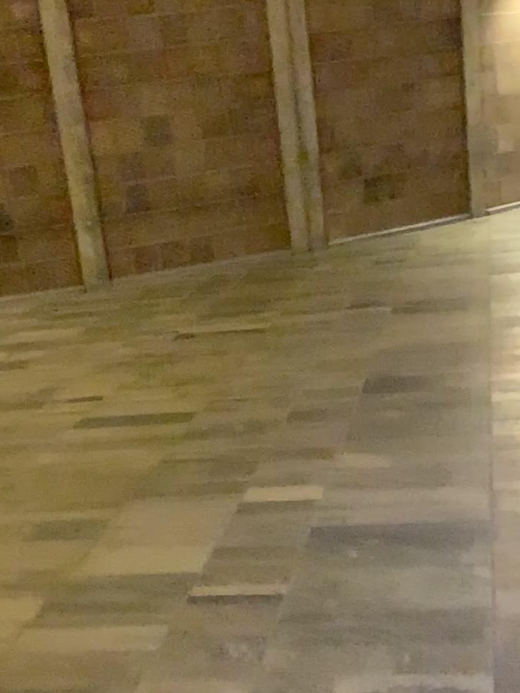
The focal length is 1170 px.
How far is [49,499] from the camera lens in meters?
4.46

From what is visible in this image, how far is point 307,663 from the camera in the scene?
117 inches

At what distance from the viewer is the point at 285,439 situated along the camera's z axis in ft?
15.9

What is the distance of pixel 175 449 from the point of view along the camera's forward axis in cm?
487

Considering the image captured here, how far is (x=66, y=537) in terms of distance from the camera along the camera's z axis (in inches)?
159

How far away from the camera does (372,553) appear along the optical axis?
3636mm

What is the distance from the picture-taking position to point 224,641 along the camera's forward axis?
3.14 metres

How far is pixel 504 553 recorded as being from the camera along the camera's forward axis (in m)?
3.52
